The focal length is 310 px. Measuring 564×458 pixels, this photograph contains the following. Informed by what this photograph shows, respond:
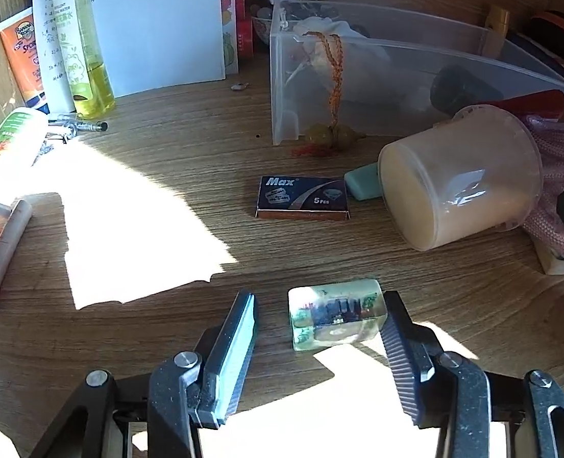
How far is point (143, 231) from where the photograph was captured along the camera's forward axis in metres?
0.165

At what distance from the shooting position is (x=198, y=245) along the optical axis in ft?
0.518

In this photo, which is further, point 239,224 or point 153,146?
point 153,146

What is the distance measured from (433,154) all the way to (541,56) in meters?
0.394

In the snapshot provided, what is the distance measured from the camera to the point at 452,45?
277 mm

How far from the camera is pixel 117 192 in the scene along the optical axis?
18.9 cm

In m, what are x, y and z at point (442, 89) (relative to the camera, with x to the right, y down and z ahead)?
(0.106, -0.094, 0.176)

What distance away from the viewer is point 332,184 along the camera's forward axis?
0.172 meters

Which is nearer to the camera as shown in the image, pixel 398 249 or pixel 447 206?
pixel 447 206

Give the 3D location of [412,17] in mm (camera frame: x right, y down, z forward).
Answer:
(133, -228, 258)

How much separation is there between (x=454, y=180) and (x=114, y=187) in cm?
20.1

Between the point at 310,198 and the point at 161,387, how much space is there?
0.400 feet

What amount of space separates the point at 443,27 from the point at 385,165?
0.260 meters

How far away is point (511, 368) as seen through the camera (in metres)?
0.103

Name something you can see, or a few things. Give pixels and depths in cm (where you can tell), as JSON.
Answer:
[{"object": "green eraser", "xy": [362, 182], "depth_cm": 16.8}, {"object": "yellow bottle", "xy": [79, 24]}, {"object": "blue Max box", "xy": [302, 197], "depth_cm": 16.6}, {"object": "tipped cream-filled tub", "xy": [457, 177], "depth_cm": 11.2}, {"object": "clear plastic storage bin", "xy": [395, 65]}]

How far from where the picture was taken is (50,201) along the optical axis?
189 mm

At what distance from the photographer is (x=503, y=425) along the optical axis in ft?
0.287

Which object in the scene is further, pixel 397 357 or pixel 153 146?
pixel 153 146
